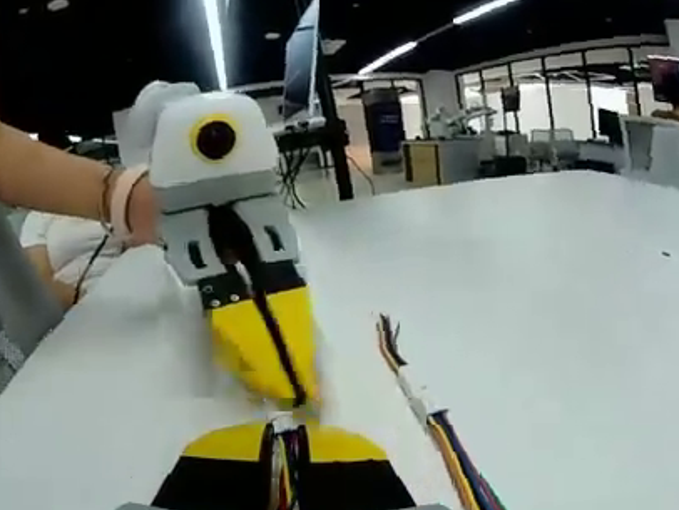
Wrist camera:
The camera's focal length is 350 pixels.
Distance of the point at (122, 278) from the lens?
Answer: around 382 mm
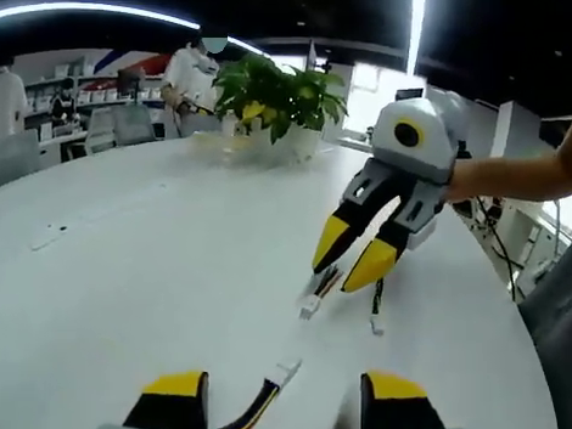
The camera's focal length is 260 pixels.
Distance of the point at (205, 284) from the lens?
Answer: around 200 mm
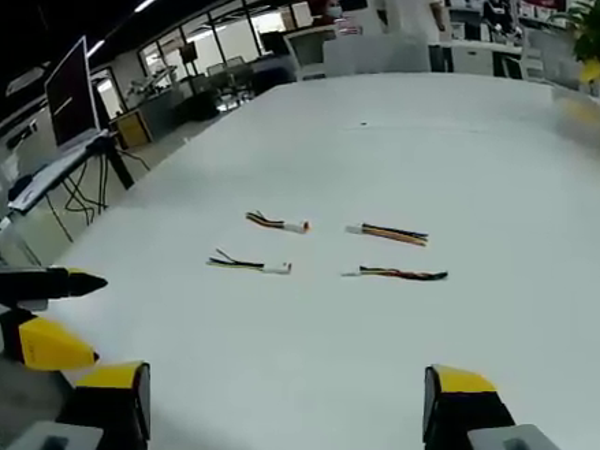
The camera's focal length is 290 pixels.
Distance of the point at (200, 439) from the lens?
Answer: around 153 mm
